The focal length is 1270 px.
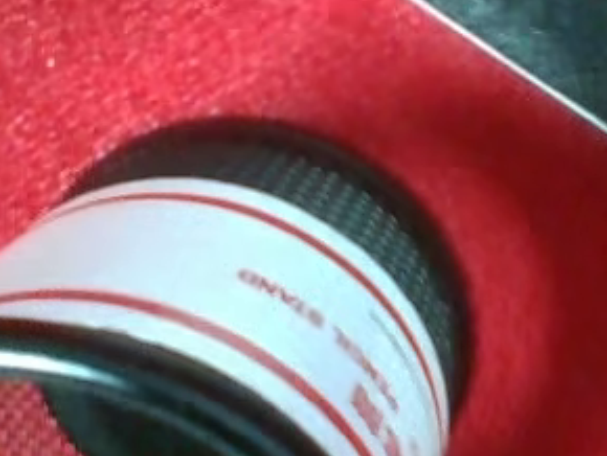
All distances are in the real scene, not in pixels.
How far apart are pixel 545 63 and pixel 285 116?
53 mm

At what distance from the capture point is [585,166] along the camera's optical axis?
20.9 centimetres

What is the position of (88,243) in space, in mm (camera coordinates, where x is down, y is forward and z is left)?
(2, 171, 28)

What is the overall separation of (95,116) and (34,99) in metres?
0.011

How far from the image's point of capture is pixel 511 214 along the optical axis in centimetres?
21.4

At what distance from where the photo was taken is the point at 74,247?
171mm

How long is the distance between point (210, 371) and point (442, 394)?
6.5cm

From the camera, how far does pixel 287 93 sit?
0.214m

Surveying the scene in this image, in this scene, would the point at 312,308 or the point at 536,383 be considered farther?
the point at 536,383

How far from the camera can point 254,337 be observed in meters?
0.156

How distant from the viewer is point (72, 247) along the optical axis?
171mm

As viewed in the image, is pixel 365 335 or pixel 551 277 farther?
pixel 551 277

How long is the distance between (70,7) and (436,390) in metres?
0.088

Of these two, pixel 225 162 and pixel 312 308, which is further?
pixel 225 162

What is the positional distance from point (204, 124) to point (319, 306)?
5.6 cm

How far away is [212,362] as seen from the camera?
147 millimetres

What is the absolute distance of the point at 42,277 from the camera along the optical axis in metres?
0.163

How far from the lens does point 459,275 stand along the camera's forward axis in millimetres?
220

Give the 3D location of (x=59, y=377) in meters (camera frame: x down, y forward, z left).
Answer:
(0.016, 0.139, 0.026)

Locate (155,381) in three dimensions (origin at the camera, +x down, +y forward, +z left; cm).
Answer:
(1.7, 13.9, 1.6)
